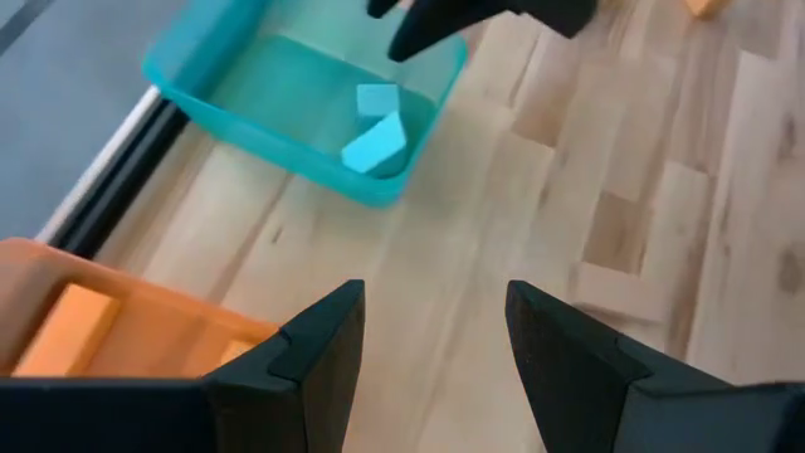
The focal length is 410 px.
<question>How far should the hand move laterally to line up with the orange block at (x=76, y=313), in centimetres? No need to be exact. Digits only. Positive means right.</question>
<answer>-22</answer>
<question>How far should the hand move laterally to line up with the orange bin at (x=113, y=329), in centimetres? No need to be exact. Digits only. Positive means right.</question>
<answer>-20</answer>
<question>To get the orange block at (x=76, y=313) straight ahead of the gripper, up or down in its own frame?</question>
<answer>down</answer>
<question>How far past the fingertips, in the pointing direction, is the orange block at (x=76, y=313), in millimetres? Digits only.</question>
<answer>121</answer>
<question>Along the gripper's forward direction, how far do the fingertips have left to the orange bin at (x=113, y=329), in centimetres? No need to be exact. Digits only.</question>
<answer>13</answer>
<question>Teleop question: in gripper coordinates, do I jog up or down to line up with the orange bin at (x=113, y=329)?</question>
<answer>down</answer>
